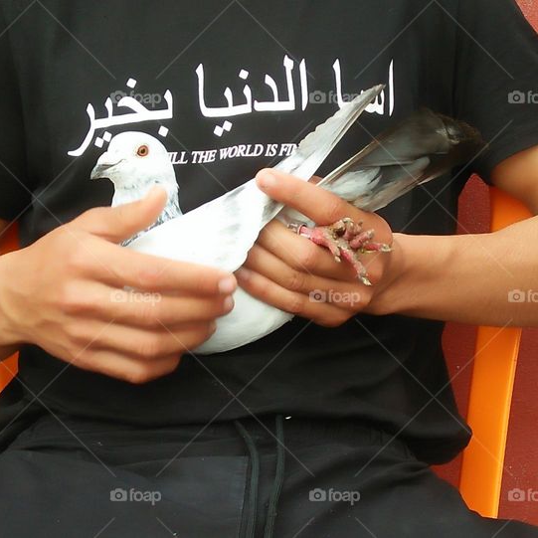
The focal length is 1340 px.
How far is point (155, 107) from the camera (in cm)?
105.9
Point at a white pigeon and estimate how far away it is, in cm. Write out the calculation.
Position in the image: (255, 208)
Edge pixels: (126, 244), (481, 142)
Size in the image = √((481 - 126)² + (244 - 142)²) = 369 px
Physical size ≈ 28.0 cm
Depth = focal length · physical size / size in the image = 1340 · 28.0 / 369 = 101.7 cm
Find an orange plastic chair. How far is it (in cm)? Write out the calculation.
Position in the image: (483, 383)
Edge pixels: (6, 359), (511, 391)
Size in the image = √((511 - 6)² + (391 - 359)²) = 506 px
Physical size ≈ 44.1 cm
Depth = focal length · physical size / size in the image = 1340 · 44.1 / 506 = 116.8 cm
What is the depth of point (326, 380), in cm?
102.5
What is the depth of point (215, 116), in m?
1.054
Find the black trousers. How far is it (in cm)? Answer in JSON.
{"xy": [195, 486], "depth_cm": 94.3}
